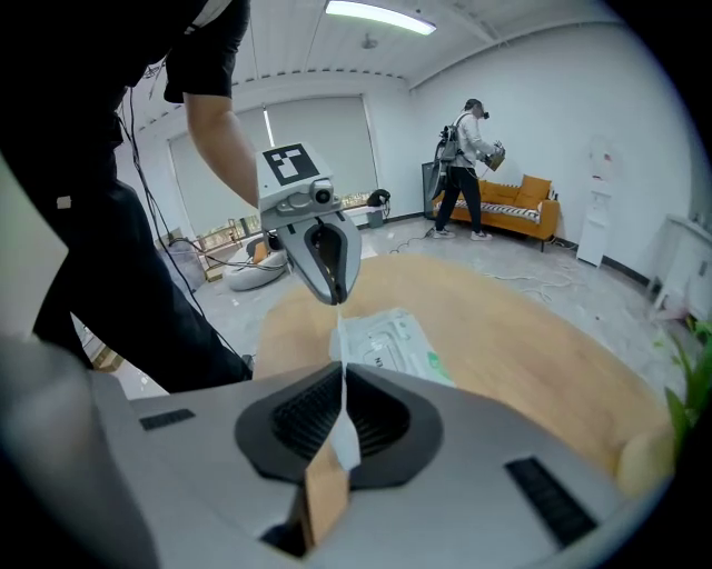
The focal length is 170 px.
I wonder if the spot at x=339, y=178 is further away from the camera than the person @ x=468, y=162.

yes

